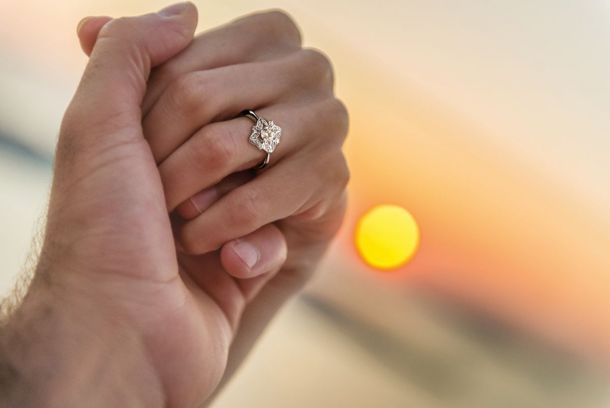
What's the z-distance of the diamond ring at [264, 135] from the camera? Roughly is fine. It's roughly 9 in from the lens.
